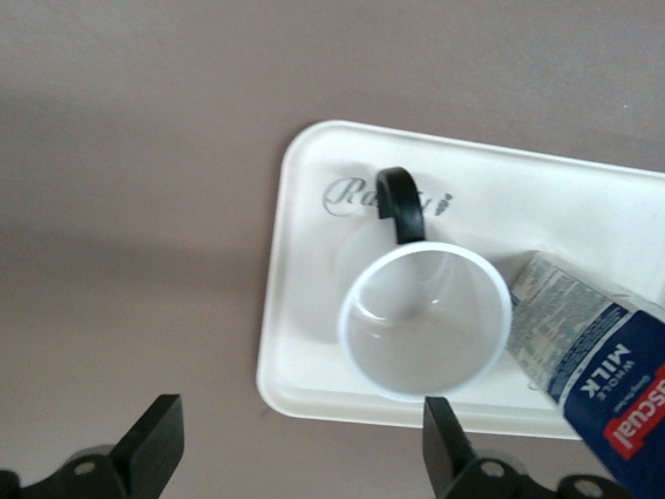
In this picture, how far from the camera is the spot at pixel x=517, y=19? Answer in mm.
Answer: 279
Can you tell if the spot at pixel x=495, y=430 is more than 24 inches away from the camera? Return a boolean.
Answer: False
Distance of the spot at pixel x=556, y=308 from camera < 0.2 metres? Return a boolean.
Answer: False
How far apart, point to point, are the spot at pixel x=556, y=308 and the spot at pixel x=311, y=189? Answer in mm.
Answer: 169
